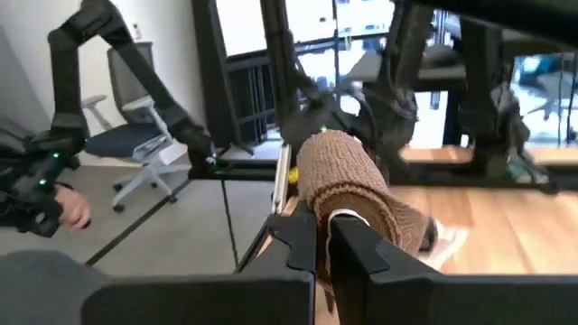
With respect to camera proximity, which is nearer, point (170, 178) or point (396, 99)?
point (396, 99)

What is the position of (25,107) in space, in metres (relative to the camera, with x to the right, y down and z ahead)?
(-2.423, -0.504, 2.602)

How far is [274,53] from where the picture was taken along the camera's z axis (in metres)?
0.515

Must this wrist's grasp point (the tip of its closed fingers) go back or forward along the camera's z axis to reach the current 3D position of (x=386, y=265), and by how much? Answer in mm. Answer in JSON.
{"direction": "back", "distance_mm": 48}

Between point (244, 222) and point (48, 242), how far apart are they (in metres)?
1.302

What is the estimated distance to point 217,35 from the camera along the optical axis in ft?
7.579

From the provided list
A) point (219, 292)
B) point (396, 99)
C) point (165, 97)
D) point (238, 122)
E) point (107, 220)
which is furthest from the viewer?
point (238, 122)

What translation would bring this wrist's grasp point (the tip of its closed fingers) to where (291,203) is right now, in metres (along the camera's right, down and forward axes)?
(-0.017, 0.057, 0.445)

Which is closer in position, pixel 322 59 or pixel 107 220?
pixel 107 220

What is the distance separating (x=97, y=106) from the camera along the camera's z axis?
7.469ft

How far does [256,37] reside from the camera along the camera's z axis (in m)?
2.488

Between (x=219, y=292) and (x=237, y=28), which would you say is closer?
(x=219, y=292)

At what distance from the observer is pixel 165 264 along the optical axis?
5.045ft

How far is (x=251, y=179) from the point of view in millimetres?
664

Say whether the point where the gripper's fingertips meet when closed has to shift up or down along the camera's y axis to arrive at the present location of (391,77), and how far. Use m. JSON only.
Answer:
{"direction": "up", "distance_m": 0.127}

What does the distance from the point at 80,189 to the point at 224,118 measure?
1.380 metres

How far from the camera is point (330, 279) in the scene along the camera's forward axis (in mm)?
89

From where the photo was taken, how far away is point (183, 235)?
1.756 meters

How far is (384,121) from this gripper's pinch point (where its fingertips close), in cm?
28.9

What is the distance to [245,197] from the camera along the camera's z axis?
6.545 feet

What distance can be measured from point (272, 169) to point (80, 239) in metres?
1.831

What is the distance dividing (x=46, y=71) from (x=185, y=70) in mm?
1159

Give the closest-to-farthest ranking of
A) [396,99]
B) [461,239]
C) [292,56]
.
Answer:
1. [396,99]
2. [461,239]
3. [292,56]

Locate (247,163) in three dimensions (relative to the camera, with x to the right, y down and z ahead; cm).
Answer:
(-11.1, 0.0, 69.4)

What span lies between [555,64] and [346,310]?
9.890 feet

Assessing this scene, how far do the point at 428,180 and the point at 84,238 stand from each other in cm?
211.0

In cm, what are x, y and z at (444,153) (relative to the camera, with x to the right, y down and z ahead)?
(32.8, -2.2, 63.5)
